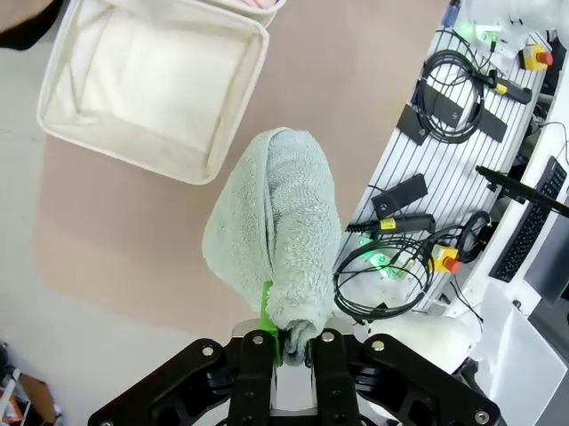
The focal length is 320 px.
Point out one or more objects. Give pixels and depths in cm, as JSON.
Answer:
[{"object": "green cone towel", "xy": [276, 223], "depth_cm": 15.9}]

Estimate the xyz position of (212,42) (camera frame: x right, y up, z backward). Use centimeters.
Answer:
(-10.9, 27.0, -44.3)

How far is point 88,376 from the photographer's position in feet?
5.942

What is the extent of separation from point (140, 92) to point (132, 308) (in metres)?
0.440

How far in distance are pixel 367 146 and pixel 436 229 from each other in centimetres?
43.5

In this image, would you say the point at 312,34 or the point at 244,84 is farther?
the point at 312,34

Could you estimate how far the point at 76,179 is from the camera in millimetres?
495

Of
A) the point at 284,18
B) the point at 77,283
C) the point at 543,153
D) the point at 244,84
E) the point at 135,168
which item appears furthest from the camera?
the point at 543,153

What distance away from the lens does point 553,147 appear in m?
0.727

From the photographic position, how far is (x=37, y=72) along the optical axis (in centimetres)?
107.8

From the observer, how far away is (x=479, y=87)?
68.1cm

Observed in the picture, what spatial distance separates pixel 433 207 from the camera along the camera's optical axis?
0.817m

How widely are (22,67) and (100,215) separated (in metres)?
1.261

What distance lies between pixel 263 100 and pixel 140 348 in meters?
1.808

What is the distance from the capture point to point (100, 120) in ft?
1.427

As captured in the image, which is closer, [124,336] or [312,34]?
[312,34]

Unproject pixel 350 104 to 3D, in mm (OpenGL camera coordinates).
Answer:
(117, 193, -525)

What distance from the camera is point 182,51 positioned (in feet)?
1.445
